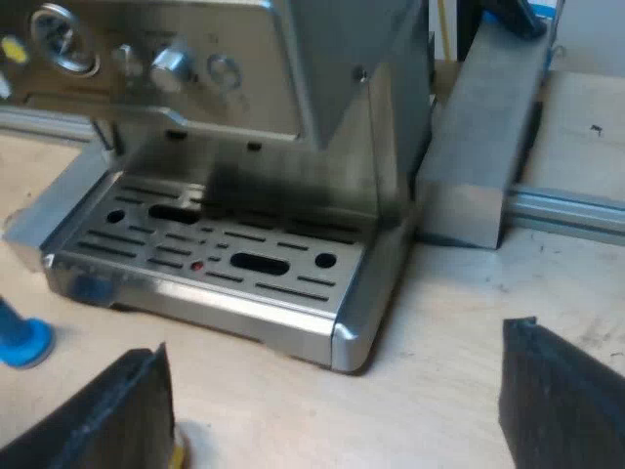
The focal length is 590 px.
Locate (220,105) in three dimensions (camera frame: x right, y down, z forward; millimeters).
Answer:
(-58, -80, 342)

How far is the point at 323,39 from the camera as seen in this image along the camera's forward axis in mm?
322

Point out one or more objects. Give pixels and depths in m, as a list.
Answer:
- drip tray [215,254]: 0.533 m
- blue tamper [20,337]: 0.537 m

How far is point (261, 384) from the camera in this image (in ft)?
1.655

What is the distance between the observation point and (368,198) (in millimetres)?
526

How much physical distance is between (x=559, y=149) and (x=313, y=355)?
35.6 centimetres

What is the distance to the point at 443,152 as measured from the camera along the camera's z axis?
1.782 feet

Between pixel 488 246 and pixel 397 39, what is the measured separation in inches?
8.77

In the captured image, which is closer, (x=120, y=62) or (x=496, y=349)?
(x=120, y=62)

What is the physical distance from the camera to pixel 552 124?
2.196ft

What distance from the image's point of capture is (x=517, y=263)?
0.552 m

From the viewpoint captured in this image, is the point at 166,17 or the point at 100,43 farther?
the point at 100,43

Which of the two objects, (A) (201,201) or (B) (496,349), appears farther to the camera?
(A) (201,201)

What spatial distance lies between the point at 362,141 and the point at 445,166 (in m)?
0.096

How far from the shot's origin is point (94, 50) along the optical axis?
1.145 feet

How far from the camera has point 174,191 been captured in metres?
0.598

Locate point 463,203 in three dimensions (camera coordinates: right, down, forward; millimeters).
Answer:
(126, -37, 532)

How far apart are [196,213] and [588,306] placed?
36.2 cm
